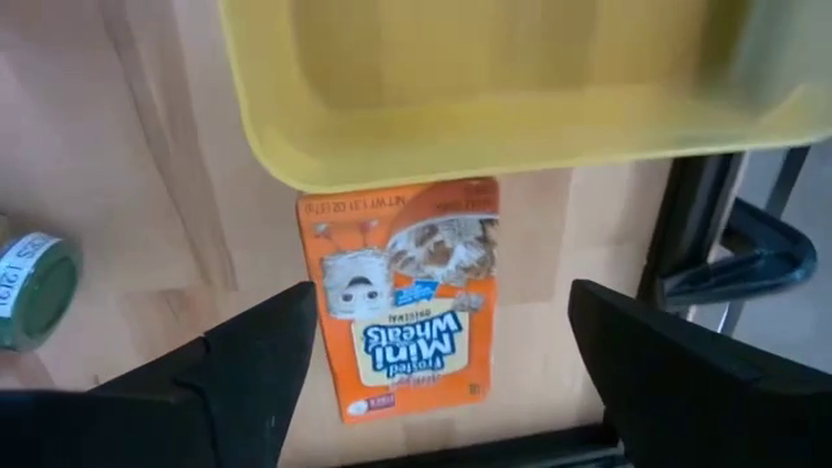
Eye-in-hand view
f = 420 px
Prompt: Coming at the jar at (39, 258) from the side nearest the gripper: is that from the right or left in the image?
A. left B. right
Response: B. right

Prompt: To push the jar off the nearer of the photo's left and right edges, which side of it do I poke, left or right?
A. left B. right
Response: B. right

